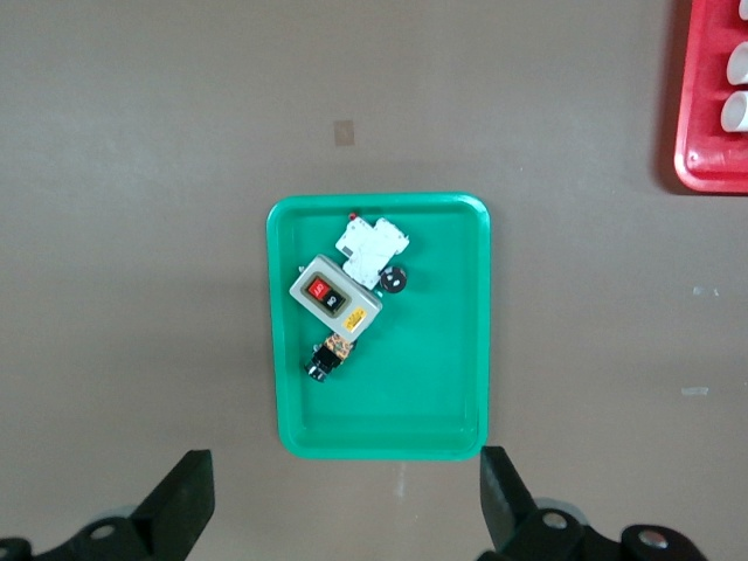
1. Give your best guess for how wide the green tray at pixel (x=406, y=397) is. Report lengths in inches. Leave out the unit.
10.3
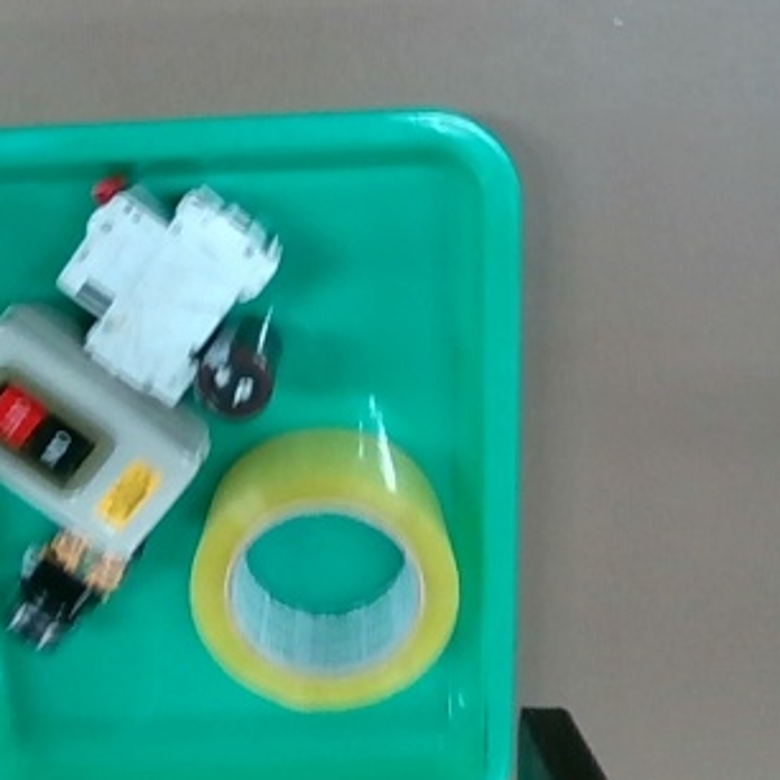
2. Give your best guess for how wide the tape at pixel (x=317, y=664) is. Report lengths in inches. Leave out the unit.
4.2
